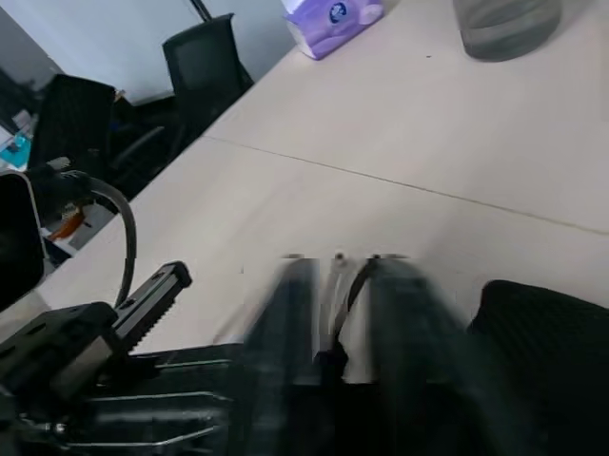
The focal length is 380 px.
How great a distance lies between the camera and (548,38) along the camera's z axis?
321 mm

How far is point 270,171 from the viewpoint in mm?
442

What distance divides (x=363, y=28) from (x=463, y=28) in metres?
0.252

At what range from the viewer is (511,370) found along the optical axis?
162 millimetres

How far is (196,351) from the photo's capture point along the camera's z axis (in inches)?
4.22

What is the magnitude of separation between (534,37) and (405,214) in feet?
0.654

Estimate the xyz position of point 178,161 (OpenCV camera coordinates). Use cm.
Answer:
(-20.9, -11.5, 64.3)

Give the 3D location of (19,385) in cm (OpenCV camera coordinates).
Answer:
(-6.4, 3.5, 8.4)

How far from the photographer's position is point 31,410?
0.278 ft

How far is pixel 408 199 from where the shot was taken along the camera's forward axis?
28.7cm

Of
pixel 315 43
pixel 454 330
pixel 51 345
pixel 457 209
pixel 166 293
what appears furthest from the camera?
pixel 315 43

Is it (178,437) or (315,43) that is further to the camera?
(315,43)

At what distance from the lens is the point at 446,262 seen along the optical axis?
0.768ft

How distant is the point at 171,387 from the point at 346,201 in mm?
255

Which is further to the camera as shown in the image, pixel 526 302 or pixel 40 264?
pixel 526 302

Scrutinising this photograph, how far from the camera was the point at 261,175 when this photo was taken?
44.8 cm

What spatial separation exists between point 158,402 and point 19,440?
0.033m

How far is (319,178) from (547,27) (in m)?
0.233

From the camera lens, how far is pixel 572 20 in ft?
1.059

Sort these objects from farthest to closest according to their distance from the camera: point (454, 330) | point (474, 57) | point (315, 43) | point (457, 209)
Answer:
point (315, 43)
point (474, 57)
point (457, 209)
point (454, 330)

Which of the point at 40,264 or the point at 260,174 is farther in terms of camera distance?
the point at 260,174

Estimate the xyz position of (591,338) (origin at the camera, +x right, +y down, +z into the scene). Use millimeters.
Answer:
(122, 46, 156)

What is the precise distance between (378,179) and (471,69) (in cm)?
15.0
